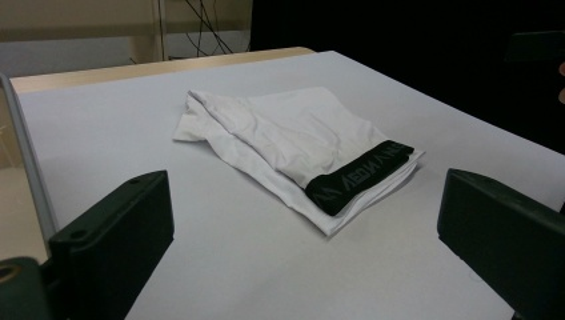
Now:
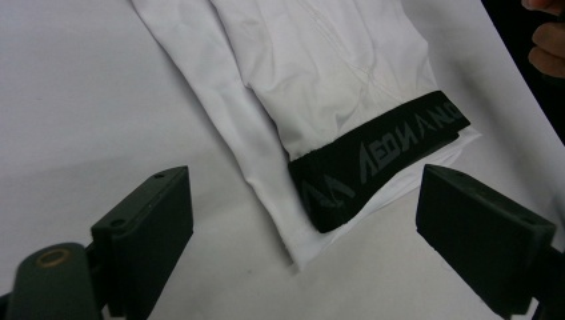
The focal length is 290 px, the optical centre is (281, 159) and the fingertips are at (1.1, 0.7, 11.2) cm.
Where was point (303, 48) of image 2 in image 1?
[296, 147]
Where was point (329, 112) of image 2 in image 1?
[317, 167]
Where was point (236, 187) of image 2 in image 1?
[285, 210]
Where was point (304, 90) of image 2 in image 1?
[302, 162]
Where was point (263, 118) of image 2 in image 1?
[287, 179]
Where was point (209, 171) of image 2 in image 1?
[270, 206]
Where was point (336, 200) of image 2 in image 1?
[331, 196]
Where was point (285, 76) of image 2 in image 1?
[291, 160]
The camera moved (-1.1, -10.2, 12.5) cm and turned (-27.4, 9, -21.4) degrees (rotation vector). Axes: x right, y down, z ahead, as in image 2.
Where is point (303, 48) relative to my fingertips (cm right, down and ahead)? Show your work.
In image 1: (296, 147)
Lens distortion: small
With the camera's turn undone = (296, 147) rotated by (27.4, -9, 21.4) degrees = (282, -5)
Shift in y = -5 − 48 = -53 px
Pixels from centre = -5 − 159 = -164 px
Depth = (focal length × move down − pixels from centre × move ahead) / shift = (290 × (-10.2) − (-164) × 12.5) / (-53) = (-2958 − (-2050)) / (-53) = -908 / (-53) = 17.1 cm
Right of the camera = (x − centre x) × depth / focal length = (303 − 281) × 17.1 / 290 = 1.3 cm
Down from the camera = (y − centre y) × depth / focal length = (48 − 159) × 17.1 / 290 = -6.5 cm
From the fingertips = (right, down, depth) − fingertips = (1.3, -6.5, 17.1) − (1.1, 0.7, 11.2) = (0.2, -7.2, 5.9) cm
Would closing now pinch that exact spot? no
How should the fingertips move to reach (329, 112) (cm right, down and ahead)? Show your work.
In image 1: (317, 167)
Lens distortion: small
With the camera's turn undone = (317, 167) rotated by (27.4, -9, 21.4) degrees = (295, 28)
Shift in y = 28 − 112 = -84 px
Pixels from centre = 28 − 159 = -131 px
Depth = (focal length × move down − pixels from centre × move ahead) / shift = (290 × (-10.2) − (-131) × 12.5) / (-84) = (-2958 − (-1637.5)) / (-84) = -1320.5 / (-84) = 15.7 cm
Right of the camera = (x − centre x) × depth / focal length = (329 − 281) × 15.7 / 290 = 2.6 cm
Down from the camera = (y − centre y) × depth / focal length = (112 − 159) × 15.7 / 290 = -2.5 cm
From the fingertips = (right, down, depth) − fingertips = (2.6, -2.5, 15.7) − (1.1, 0.7, 11.2) = (1.5, -3.2, 4.5) cm
Would closing now pinch that exact spot? no
